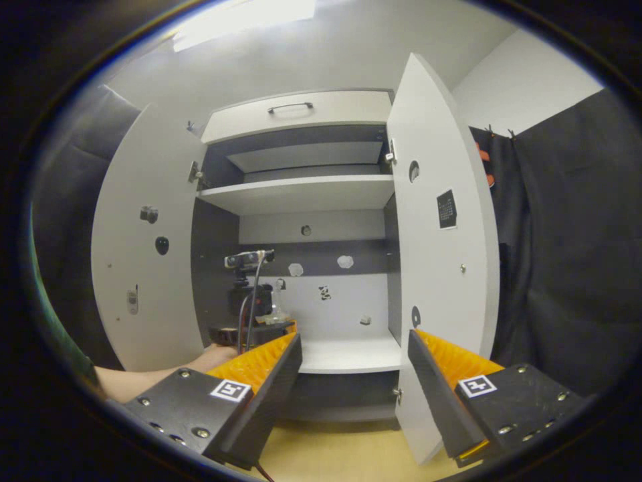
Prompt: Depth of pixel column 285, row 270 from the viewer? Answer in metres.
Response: 0.707

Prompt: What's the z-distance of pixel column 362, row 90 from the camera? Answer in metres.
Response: 0.459

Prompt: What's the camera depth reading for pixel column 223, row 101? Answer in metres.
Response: 1.374

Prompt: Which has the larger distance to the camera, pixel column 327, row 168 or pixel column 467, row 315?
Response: pixel column 327, row 168

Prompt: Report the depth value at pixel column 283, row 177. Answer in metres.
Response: 0.710

